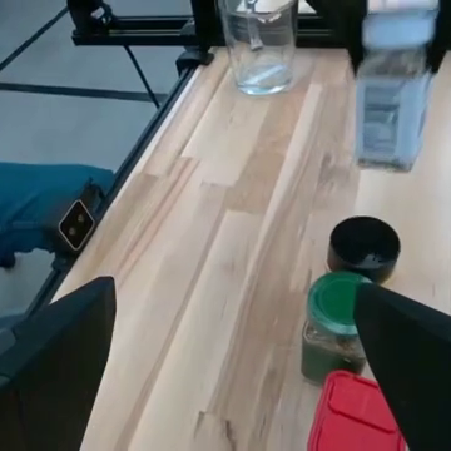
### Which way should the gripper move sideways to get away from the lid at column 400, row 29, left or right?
left

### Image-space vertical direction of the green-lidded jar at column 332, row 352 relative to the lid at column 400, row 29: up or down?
down

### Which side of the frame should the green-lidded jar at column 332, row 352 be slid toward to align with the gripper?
left

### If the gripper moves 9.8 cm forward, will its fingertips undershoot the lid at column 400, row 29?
yes

